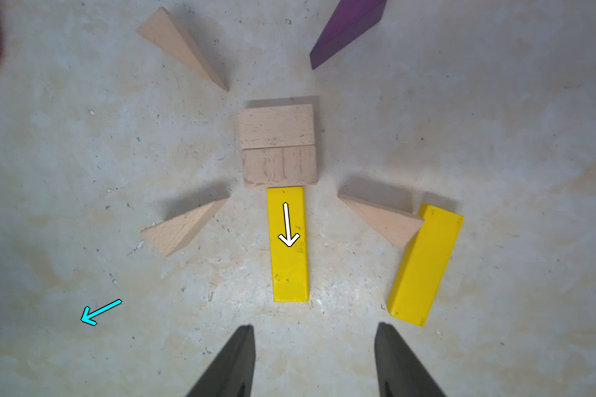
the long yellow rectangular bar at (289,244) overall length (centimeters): 8.9
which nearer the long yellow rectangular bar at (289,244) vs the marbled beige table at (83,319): long yellow rectangular bar
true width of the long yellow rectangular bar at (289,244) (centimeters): 3.0
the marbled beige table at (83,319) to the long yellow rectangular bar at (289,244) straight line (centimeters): 21.6
